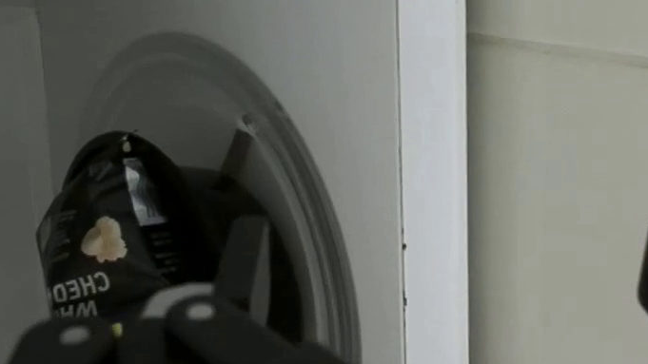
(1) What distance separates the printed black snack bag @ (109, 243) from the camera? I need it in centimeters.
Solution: 30.2
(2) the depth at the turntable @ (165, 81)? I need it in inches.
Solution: 15.7
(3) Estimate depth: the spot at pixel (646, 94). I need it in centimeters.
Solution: 25.3
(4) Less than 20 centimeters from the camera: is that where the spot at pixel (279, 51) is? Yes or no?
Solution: No.
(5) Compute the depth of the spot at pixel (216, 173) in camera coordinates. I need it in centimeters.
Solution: 36.7
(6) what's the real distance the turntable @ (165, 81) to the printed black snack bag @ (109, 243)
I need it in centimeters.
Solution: 12.8
